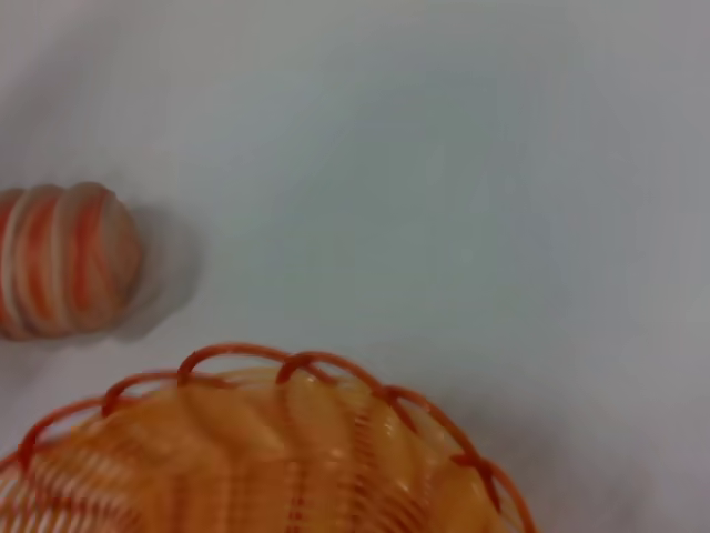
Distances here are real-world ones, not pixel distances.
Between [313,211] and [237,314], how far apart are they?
0.05 metres

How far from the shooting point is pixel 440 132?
27.5 cm

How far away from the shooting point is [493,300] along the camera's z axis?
242 mm

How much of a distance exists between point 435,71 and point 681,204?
114 millimetres

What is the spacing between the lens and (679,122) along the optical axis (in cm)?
24.6

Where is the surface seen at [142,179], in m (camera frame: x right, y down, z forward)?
(-0.102, -0.041, 0.314)

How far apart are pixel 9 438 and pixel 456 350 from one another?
0.19 m

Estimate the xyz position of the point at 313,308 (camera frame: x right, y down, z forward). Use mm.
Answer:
(-19, 16, 262)

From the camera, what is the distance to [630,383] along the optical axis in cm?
21.8

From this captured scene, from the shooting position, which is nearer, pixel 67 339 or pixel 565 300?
pixel 565 300

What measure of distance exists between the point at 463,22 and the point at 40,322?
21.8 centimetres

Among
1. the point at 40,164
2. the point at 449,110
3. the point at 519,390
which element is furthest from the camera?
the point at 40,164

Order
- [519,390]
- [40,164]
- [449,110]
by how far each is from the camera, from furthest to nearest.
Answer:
[40,164], [449,110], [519,390]

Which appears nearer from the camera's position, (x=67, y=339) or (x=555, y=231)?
(x=555, y=231)

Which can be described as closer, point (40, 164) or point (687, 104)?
point (687, 104)

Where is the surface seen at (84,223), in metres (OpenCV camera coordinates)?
(-0.111, -0.018, 0.270)

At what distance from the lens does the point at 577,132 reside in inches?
10.10

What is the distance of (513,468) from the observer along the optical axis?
219 millimetres

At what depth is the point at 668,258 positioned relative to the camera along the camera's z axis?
0.749ft

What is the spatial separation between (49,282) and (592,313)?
20.5 cm

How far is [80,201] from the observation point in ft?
0.91

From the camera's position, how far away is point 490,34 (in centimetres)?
28.7

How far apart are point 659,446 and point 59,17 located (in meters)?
0.37
